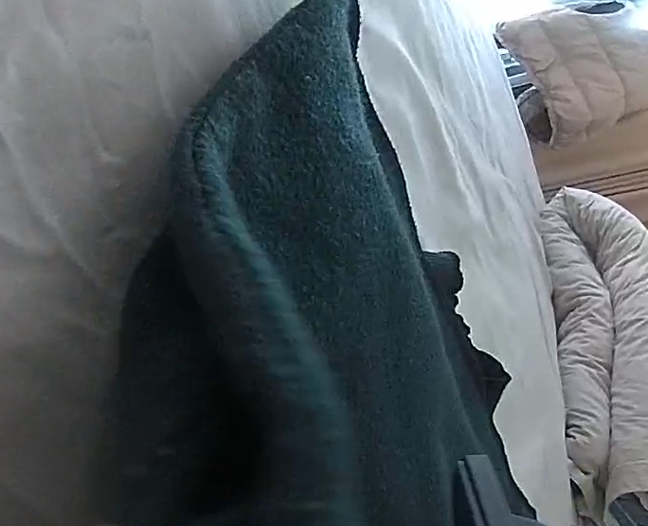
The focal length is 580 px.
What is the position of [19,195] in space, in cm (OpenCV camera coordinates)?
(-6.1, -1.5, 10.5)

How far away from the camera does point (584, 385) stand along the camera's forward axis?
113.2 cm

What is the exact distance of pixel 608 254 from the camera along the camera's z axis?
4.413ft

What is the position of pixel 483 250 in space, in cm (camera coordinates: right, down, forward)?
(15.7, -1.4, 56.3)

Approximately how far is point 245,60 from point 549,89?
2120 mm

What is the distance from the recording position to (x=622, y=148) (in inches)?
87.48

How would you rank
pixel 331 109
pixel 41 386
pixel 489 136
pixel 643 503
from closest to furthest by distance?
pixel 41 386 → pixel 331 109 → pixel 489 136 → pixel 643 503

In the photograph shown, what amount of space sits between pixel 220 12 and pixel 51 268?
0.118 metres

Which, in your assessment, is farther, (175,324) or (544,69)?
(544,69)

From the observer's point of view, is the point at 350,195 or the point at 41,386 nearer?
the point at 41,386

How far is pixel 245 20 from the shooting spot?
206mm

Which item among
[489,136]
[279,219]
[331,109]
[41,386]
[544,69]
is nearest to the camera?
[41,386]

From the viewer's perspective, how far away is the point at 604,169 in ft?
7.526

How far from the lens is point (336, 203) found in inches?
6.84

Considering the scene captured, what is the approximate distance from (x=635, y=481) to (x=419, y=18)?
90.0cm

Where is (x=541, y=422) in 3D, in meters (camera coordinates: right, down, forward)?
(0.301, 0.219, 0.752)

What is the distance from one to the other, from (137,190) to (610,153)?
2501 millimetres

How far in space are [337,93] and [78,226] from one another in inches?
4.10

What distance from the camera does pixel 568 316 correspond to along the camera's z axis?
4.225 ft

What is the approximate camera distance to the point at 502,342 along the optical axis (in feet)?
1.872

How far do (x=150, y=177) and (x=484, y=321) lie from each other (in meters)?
0.408

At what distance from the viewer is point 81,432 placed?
4.37 inches

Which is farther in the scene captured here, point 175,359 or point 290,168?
point 290,168
